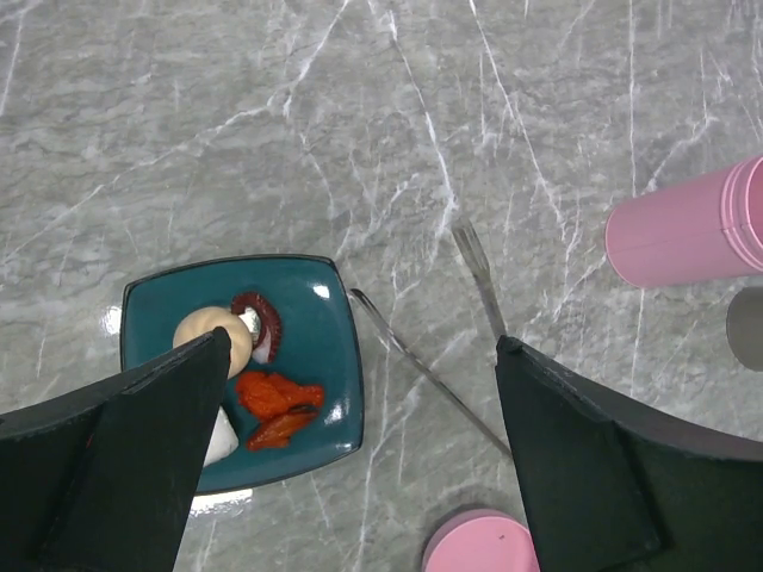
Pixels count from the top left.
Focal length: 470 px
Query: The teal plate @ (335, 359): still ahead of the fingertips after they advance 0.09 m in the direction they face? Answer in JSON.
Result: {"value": true}
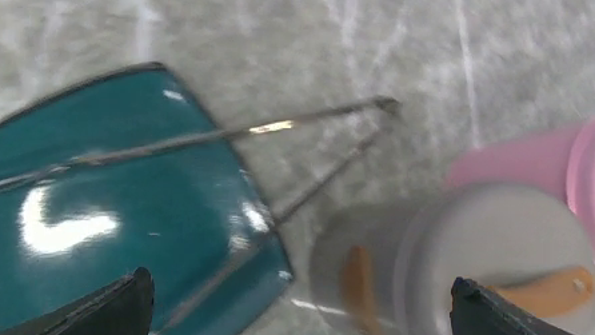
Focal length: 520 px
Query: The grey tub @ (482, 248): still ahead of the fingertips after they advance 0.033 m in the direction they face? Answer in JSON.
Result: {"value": true}
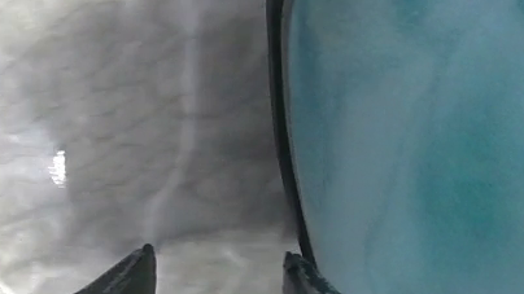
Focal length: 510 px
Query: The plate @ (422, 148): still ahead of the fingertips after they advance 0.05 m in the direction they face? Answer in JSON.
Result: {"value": false}
